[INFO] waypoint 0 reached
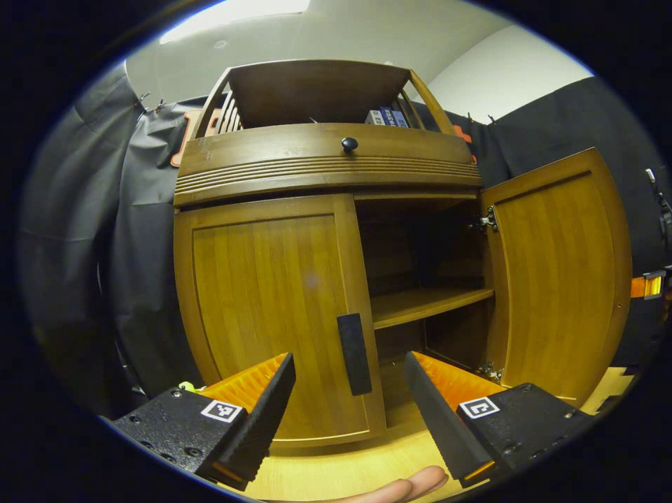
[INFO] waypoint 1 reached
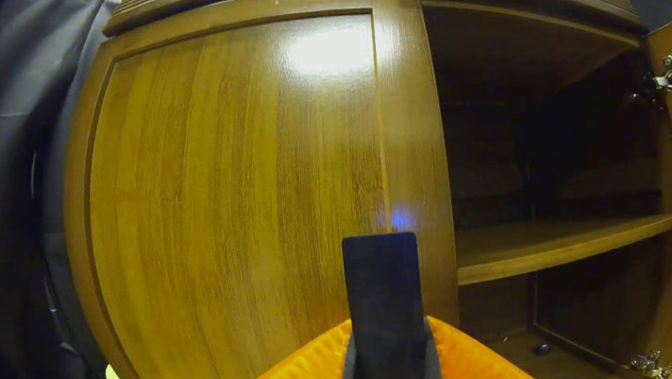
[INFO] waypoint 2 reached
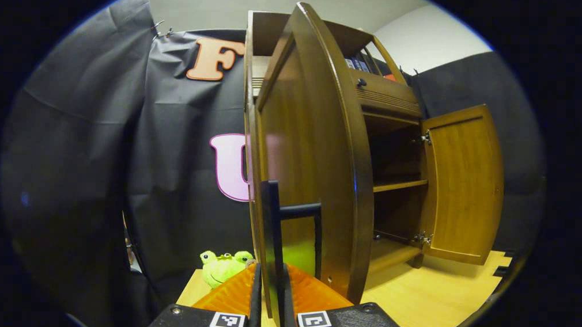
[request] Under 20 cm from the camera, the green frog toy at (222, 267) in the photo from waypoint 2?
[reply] no
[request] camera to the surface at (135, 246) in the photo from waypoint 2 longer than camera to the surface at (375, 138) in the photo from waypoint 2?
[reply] no
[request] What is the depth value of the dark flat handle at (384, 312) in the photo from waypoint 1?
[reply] The dark flat handle at (384, 312) in the photo from waypoint 1 sits about 10.4 cm away.
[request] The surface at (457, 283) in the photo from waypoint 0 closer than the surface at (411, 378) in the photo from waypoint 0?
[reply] no
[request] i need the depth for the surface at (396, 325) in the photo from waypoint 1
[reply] About 10.3 cm from the camera.
